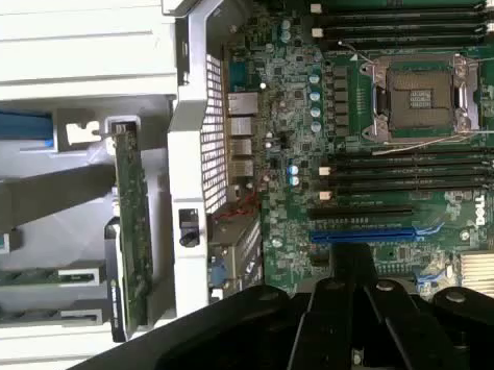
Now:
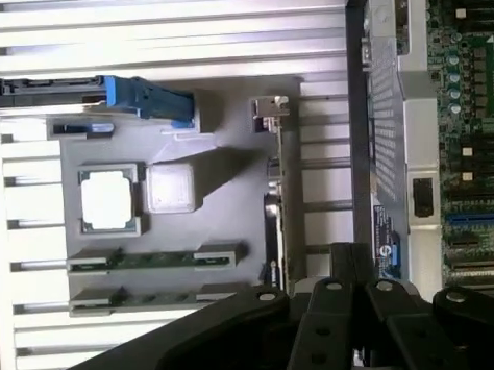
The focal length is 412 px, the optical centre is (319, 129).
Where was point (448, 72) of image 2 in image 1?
[311, 90]
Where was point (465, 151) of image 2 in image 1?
[321, 171]
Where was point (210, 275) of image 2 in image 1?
[79, 291]
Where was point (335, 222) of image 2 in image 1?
hidden
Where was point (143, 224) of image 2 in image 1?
[13, 241]
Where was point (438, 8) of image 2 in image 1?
[301, 27]
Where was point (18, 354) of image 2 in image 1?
out of view
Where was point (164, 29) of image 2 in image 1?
[40, 48]
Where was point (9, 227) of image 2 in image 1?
out of view
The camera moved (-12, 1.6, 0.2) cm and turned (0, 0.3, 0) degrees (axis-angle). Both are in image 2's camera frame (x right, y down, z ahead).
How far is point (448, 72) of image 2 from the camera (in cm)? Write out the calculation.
Match in image 1: (311, 90)
Lens distortion: small
Without the rotation = (311, 90) rotated by (0, -0.3, 0) degrees = (309, 90)
Shift in x = 309 − 448 = -139 px
Pixels from centre = 309 − 319 = -10 px
Depth = (focal length × move right − pixels from centre × move ahead) ÷ shift = (412 × (-12) − (-10) × 0.2) ÷ (-139) = (-4944 − (-2)) ÷ (-139) = -4942 ÷ (-139) = 35.6 cm
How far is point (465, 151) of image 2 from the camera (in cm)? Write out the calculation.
Match in image 1: (321, 171)
Lens distortion: small
Without the rotation = (321, 171) rotated by (0, -0.3, 0) degrees = (319, 171)
Shift in x = 319 − 465 = -146 px
Pixels from centre = 319 − 319 = 0 px
Depth = (focal length × move right − pixels from centre × move ahead) ÷ shift = (412 × (-12) − 0 × 0.2) ÷ (-146) = (-4944 − 0) ÷ (-146) = -4944 ÷ (-146) = 33.9 cm
